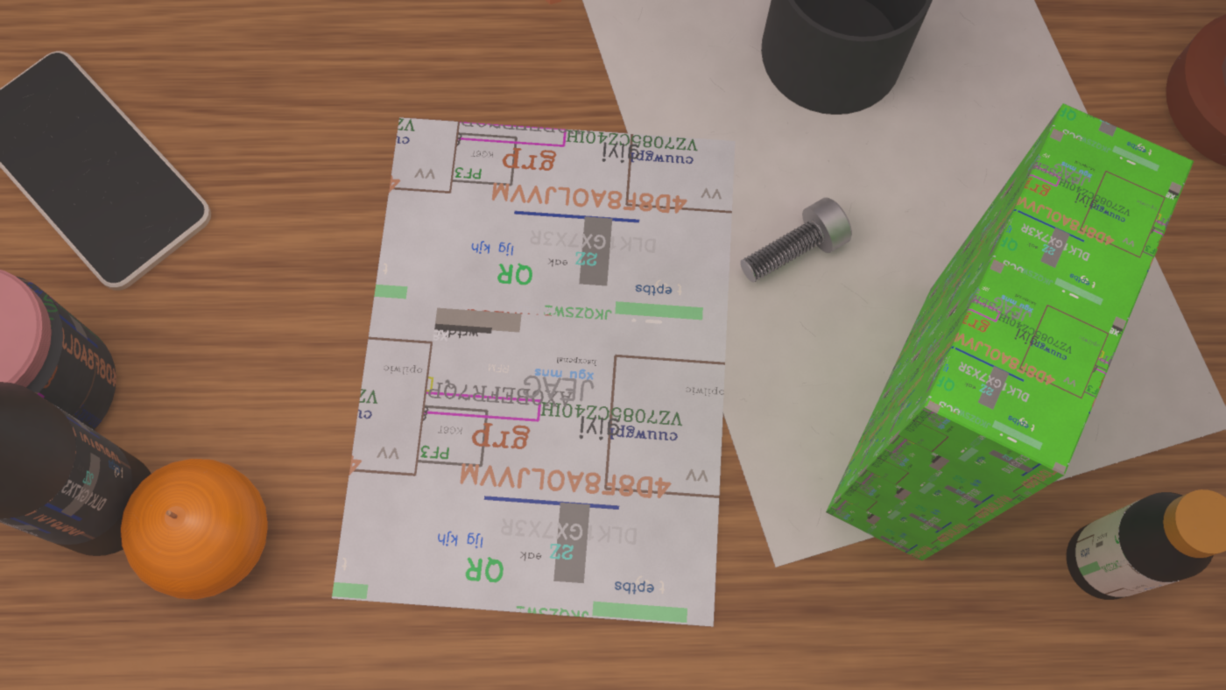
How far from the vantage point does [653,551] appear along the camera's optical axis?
693mm

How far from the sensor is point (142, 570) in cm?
63.5

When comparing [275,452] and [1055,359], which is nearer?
[1055,359]

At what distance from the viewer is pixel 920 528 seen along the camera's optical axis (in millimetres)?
638

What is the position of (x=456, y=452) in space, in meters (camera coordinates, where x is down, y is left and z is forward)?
(0.061, 0.089, 0.709)

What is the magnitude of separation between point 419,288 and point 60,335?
19.8cm

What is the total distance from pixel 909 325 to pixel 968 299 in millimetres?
221

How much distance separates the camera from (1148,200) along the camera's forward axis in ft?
1.696

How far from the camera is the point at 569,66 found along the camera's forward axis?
0.790 m

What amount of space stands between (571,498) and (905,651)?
0.661 feet

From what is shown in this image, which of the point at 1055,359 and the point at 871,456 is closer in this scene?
the point at 1055,359

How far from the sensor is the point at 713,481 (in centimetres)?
70.6

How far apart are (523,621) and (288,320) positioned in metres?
0.225

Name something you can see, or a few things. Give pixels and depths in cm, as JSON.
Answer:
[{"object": "phone", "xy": [94, 172], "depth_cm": 75.4}, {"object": "bottle", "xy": [1148, 544], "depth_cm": 60.2}]

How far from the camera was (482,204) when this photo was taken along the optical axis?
29.84 inches

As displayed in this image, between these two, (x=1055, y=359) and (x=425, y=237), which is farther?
(x=425, y=237)

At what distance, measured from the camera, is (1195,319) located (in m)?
0.742

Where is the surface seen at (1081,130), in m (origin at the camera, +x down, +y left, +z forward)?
(-0.091, -0.199, 0.527)
